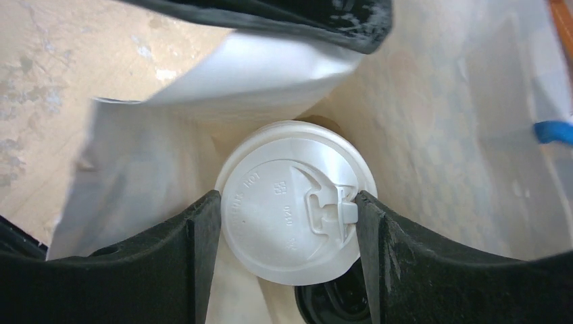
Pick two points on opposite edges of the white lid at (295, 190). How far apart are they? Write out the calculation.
Actual size: about 8.5 cm
Endpoints: (270, 280), (314, 125)
Size in the image = sqrt((314 - 270)^2 + (280 - 125)^2) = 161 px
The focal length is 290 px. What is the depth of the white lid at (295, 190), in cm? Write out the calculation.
Depth = focal length * actual size / size in the image = 290 * 8.5 / 161 = 15.3 cm
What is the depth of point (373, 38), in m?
0.096
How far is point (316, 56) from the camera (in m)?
0.095
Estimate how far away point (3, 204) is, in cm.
34.5
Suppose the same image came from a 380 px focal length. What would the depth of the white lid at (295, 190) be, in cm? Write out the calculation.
Depth = focal length * actual size / size in the image = 380 * 8.5 / 161 = 20.1 cm
